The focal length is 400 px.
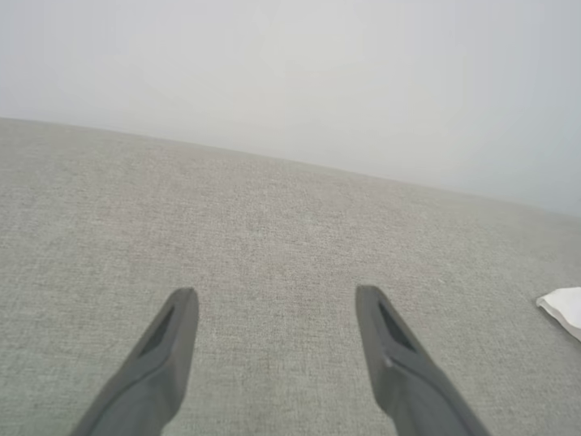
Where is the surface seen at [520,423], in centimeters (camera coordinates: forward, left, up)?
(20.2, -11.9, -10.7)

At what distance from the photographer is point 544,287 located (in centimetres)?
29.6

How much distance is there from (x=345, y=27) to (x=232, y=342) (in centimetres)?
38.8

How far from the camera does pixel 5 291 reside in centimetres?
20.9

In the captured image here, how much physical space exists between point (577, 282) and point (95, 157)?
1.334 feet

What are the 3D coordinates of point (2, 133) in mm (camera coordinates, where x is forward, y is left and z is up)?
(350, 258, 76)

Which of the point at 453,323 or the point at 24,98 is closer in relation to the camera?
the point at 453,323

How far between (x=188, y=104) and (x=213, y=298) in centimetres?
33.7

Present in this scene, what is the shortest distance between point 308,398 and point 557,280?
9.26 inches

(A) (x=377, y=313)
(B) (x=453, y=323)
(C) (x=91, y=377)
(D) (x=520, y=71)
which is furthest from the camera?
(D) (x=520, y=71)

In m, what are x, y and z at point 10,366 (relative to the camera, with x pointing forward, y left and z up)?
(0.178, 0.130, -0.069)

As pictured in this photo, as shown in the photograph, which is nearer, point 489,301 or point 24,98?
point 489,301

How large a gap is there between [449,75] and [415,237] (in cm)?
28.0

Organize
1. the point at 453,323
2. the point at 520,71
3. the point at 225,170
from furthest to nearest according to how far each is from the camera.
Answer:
1. the point at 520,71
2. the point at 225,170
3. the point at 453,323

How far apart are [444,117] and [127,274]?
0.454m

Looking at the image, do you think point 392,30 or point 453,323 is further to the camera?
point 392,30

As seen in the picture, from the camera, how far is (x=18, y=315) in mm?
199

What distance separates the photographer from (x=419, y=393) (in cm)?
7.0

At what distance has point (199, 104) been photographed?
496 mm

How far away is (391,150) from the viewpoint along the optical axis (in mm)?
554

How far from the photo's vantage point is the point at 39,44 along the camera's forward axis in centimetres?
44.2

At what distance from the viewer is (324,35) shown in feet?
1.511

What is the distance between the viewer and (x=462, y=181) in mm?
594
